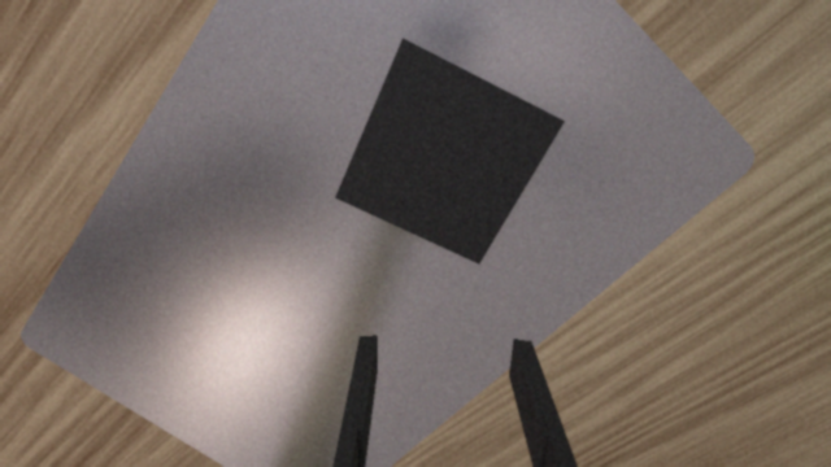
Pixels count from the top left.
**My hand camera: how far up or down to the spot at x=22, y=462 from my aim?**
down 8.2 inches

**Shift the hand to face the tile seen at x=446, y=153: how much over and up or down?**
right 0.2 inches, then up 1.6 inches

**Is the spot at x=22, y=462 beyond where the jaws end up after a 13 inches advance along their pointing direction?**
no

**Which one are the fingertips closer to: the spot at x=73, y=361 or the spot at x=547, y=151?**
the spot at x=547, y=151

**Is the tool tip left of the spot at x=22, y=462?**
no

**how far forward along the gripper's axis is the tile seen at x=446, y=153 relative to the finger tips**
4.6 inches

